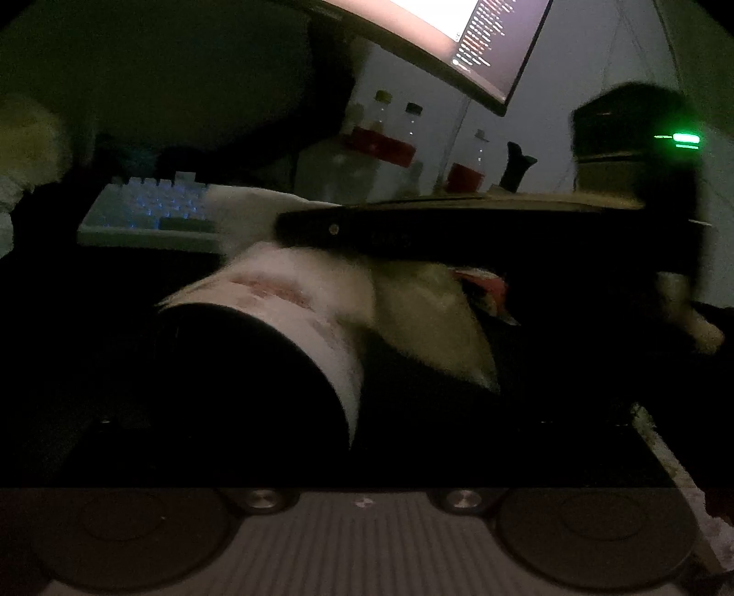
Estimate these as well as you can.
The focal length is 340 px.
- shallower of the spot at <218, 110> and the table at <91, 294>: The table at <91, 294>.
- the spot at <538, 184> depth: 92.2 centimeters.
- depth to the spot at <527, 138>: 79.6 centimeters.
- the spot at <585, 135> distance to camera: 12.8 centimeters.
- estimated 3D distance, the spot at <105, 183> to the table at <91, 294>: 21.5 centimeters.
